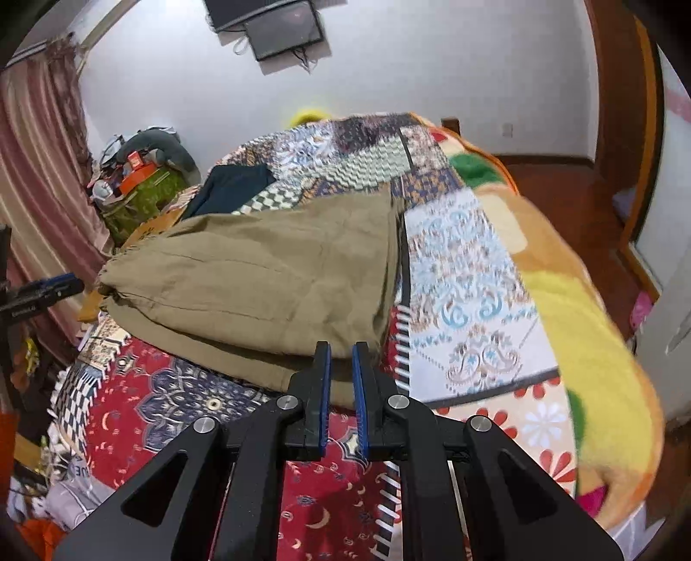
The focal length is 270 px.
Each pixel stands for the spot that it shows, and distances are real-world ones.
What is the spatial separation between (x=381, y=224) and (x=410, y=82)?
1412 millimetres

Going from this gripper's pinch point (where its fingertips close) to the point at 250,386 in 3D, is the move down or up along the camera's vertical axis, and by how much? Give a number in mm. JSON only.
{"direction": "down", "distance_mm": 36}

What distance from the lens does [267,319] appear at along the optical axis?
7.89 inches

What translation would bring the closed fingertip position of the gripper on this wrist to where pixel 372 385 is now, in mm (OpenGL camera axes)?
(11, 2, 42)

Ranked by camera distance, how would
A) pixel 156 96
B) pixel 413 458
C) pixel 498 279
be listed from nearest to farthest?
pixel 413 458 < pixel 498 279 < pixel 156 96

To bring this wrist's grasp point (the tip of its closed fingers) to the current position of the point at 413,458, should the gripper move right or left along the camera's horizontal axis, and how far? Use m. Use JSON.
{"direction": "right", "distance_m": 0.017}

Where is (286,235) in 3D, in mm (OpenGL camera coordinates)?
(-59, 59, -300)

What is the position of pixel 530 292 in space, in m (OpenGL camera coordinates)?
(0.149, -0.005, -0.166)

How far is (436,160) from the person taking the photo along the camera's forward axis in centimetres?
42.7

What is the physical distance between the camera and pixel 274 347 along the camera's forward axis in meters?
0.180

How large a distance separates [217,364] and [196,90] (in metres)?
1.795

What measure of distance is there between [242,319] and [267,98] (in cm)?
157.8

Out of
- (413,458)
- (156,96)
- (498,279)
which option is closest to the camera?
(413,458)

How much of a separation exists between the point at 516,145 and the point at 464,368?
1.911m

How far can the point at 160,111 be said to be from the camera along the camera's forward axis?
1209 mm

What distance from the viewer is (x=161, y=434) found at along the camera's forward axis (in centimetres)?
12.7

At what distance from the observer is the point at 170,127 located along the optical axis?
1.300m

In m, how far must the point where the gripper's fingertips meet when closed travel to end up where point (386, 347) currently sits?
0.080

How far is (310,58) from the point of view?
1.068 metres

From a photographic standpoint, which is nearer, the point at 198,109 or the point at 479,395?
the point at 479,395

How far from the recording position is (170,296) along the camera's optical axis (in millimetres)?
214

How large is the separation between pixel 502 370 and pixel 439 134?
0.542 meters

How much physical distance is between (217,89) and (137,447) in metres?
1.782

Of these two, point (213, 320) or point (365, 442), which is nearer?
point (365, 442)

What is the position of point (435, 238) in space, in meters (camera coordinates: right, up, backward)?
(0.105, 0.051, -0.270)

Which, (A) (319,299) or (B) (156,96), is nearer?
(A) (319,299)

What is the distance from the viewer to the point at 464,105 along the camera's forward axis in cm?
119.4
